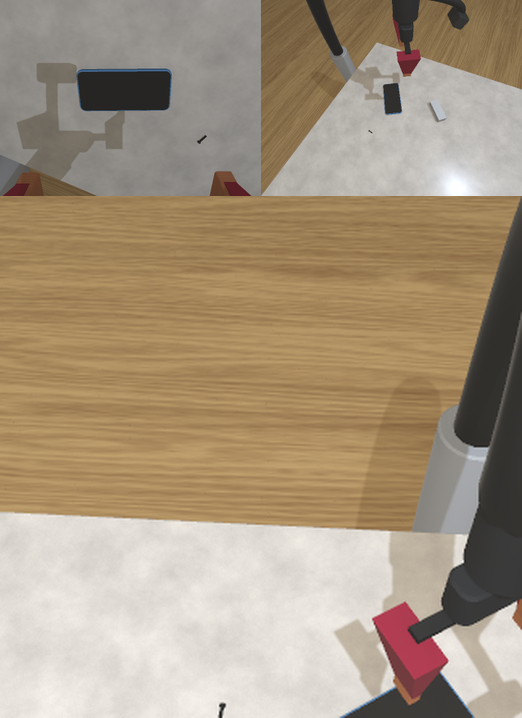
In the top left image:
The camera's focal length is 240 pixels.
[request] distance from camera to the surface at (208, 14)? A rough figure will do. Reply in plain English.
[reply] About 319 millimetres.
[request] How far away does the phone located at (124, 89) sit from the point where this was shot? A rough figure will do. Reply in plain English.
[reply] I'd say 360 millimetres.
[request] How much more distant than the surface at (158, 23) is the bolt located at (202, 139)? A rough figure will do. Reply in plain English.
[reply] Estimated 79 millimetres.
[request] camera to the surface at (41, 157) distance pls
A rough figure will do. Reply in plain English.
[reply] Approximately 429 millimetres.
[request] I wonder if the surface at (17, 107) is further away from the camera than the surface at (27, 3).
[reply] yep
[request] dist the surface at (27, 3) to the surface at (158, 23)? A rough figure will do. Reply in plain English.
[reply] Best guess: 177 millimetres.
